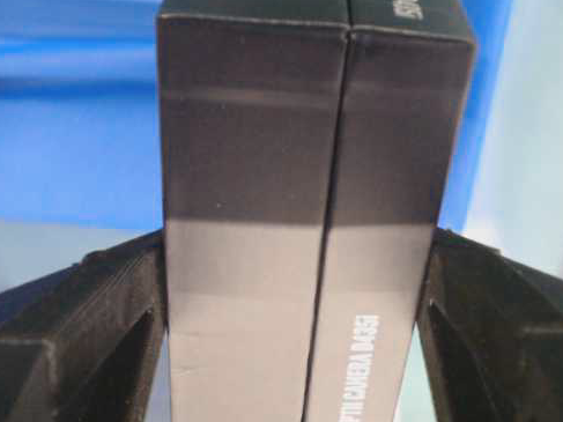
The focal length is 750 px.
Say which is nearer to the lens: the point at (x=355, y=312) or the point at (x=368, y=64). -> When the point at (x=355, y=312) and the point at (x=368, y=64) are compared by distance to the camera, the closer is the point at (x=368, y=64).
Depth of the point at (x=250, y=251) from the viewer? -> The range from the camera to the point at (x=250, y=251) is 0.14 metres.
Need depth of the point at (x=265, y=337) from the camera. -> The estimated depth of the point at (x=265, y=337) from the camera is 0.15 metres.
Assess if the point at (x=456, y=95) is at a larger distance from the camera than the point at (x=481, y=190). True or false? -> false
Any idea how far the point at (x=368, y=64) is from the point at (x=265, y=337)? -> In the real scene, the point at (x=368, y=64) and the point at (x=265, y=337) are separated by 0.06 metres, point to point.
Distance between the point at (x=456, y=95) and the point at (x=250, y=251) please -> In the real scene, the point at (x=456, y=95) and the point at (x=250, y=251) are separated by 0.05 metres, point to point.
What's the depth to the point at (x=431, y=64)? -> The depth at the point at (x=431, y=64) is 0.12 metres.
